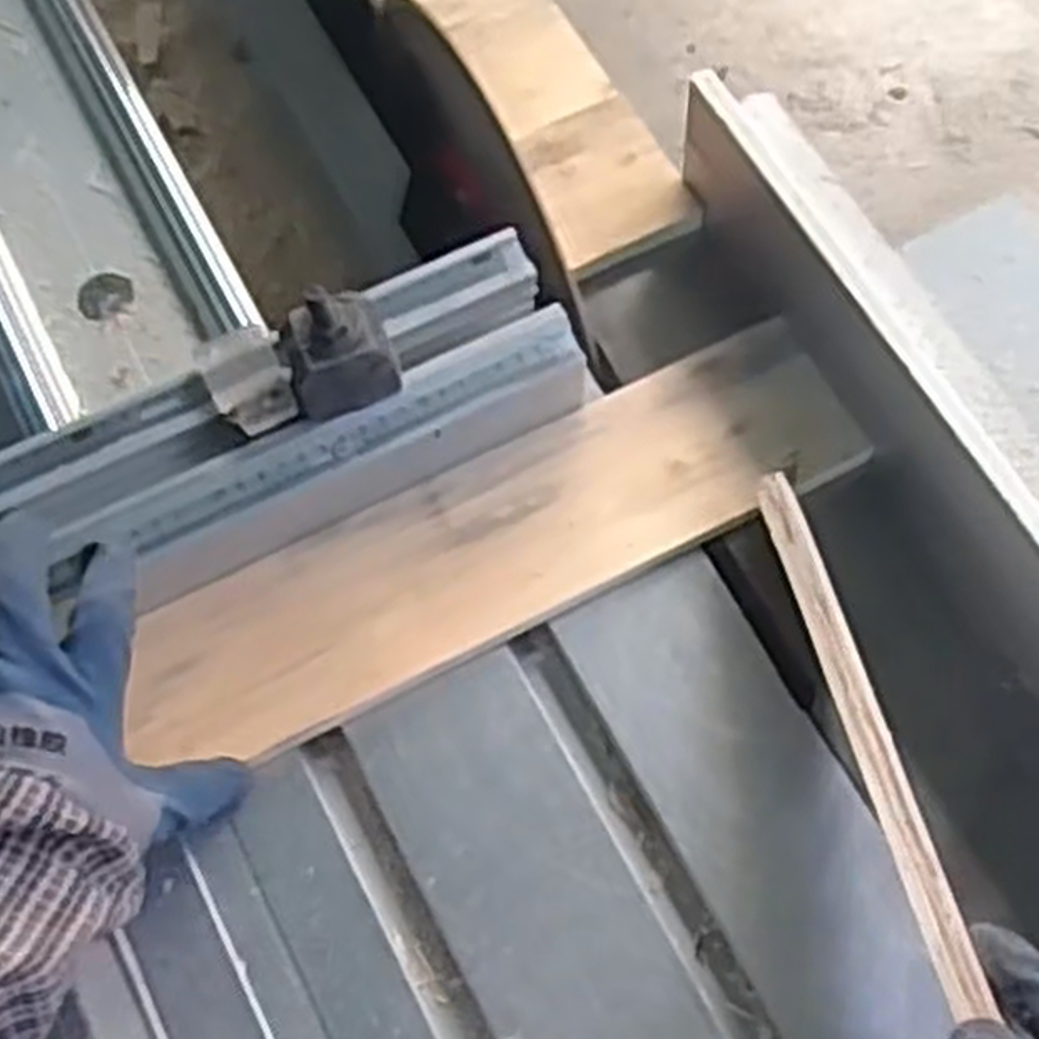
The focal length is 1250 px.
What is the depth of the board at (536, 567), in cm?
59.7
